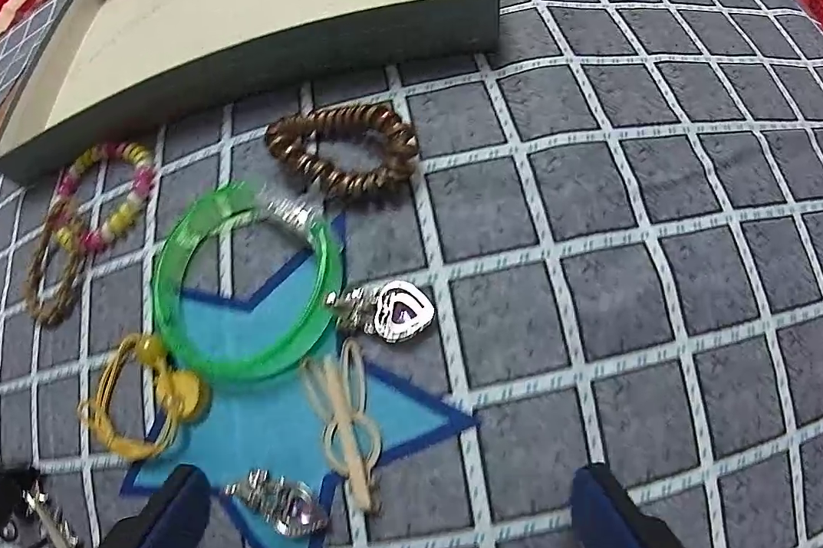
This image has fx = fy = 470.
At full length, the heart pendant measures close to 1.2 in.
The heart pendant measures 0.8 in across.
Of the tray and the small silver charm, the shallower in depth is the small silver charm.
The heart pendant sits 6.0 in from the camera.
